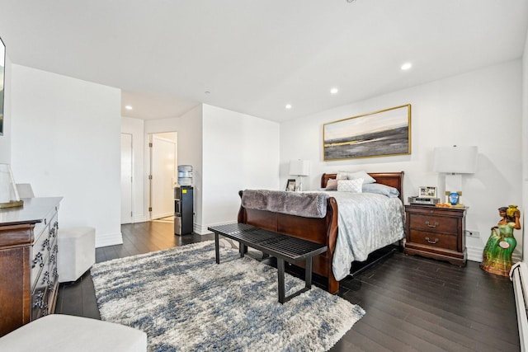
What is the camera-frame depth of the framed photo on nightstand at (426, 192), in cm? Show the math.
Opposite edges: (418, 191), (436, 191)
Physical size parallel to the image plane ≈ 27.5 cm
Apparent size = 436 - 418 = 18 px
Focal length ≈ 220 px
Depth = focal length * physical size / apparent size = 220 * 27.5 / 18 = 336.1 cm
